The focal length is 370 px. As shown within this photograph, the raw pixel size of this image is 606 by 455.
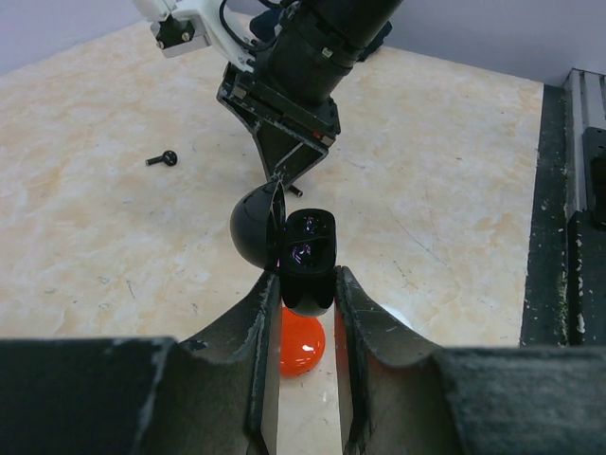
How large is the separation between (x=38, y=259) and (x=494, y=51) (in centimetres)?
73.1

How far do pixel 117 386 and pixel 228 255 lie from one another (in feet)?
0.949

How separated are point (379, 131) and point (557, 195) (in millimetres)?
218

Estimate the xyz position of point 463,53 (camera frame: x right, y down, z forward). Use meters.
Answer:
(0.281, -0.315, 0.662)

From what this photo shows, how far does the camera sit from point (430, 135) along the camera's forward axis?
0.463m

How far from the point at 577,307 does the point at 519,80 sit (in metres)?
0.435

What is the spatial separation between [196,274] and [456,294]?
21.4 cm

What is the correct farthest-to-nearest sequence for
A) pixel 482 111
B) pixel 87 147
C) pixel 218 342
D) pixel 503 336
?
1. pixel 482 111
2. pixel 87 147
3. pixel 503 336
4. pixel 218 342

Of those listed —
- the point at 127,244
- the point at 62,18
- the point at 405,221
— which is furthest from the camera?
the point at 62,18

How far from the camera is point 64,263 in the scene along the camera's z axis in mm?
303

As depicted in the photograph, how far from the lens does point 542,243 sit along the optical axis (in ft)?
1.203

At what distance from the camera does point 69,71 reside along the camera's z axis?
0.535 m

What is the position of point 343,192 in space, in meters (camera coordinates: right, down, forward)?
(0.036, -0.036, 0.380)

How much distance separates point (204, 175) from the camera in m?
0.388

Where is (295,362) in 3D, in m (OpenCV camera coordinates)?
(-0.008, 0.087, 0.238)

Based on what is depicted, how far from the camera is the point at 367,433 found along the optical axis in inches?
2.67

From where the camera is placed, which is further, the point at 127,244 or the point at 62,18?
the point at 62,18

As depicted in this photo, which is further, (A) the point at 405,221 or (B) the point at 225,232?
(A) the point at 405,221

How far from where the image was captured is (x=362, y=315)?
92mm

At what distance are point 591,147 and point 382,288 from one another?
1.150ft

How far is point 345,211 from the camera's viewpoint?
361mm

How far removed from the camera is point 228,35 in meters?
0.263

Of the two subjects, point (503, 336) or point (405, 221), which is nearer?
point (503, 336)
